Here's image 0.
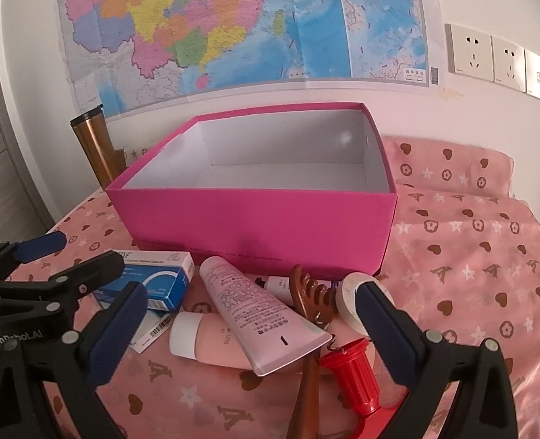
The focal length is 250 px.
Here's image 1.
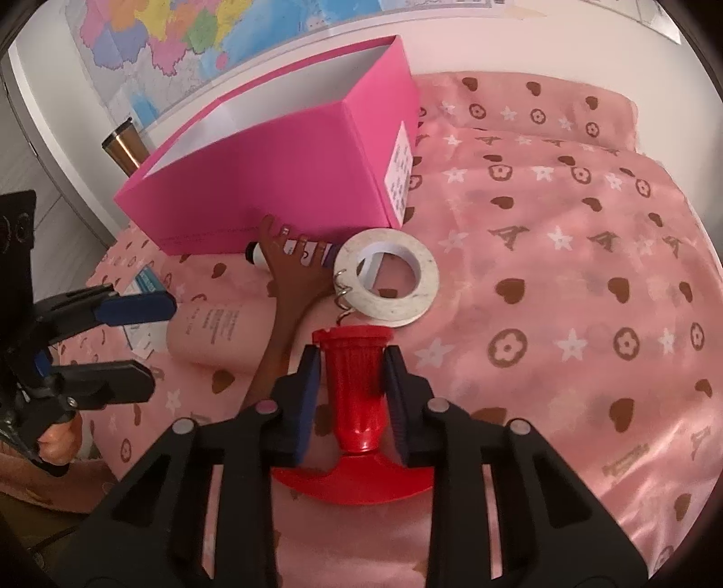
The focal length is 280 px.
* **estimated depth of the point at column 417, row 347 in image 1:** 0.139 metres.
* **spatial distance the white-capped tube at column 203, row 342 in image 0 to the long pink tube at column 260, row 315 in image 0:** 0.054 metres.
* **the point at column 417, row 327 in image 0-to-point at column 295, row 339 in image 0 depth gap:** 0.065 metres.
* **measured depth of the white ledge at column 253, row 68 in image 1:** 0.322 metres.
